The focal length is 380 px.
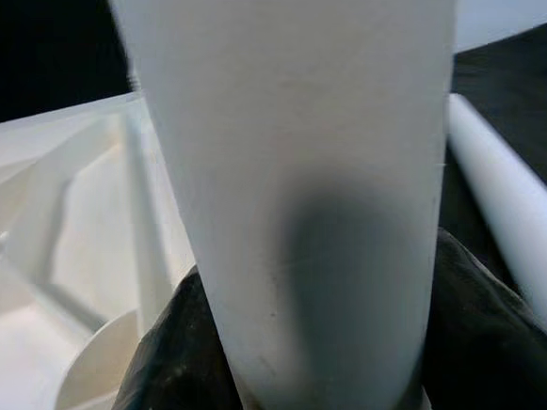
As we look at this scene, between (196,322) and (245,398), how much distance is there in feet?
0.052

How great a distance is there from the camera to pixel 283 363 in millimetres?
57

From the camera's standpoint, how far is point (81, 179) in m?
0.284

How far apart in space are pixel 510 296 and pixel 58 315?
179 millimetres

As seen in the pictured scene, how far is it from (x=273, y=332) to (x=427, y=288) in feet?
0.083

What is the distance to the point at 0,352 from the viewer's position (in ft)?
0.524

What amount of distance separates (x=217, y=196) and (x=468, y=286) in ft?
0.143

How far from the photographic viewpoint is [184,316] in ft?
0.213

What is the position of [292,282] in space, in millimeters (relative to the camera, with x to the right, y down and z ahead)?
(3, 11, 52)

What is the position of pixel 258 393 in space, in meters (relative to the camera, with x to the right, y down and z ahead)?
(-0.002, 0.031, 0.063)

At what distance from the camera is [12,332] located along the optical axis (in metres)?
0.168

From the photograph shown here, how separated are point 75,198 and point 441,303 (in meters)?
0.260

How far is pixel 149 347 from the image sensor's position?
0.062 m

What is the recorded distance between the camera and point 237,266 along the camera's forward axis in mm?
54

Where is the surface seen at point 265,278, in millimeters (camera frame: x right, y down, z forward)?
(-1, 10, 53)

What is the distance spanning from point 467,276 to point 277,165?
40 millimetres

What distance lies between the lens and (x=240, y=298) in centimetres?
5.5

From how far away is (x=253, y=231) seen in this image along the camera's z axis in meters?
0.052
